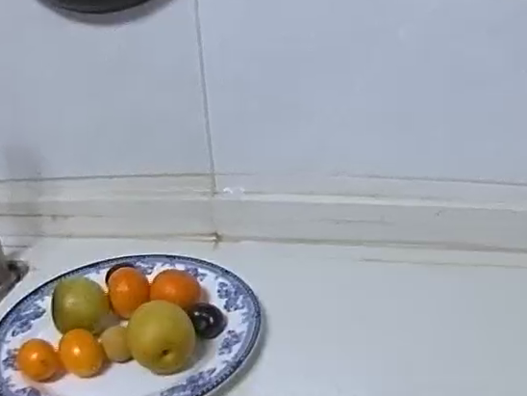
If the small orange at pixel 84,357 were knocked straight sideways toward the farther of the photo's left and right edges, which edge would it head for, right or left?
right
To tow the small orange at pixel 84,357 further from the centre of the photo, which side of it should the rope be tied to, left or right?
left
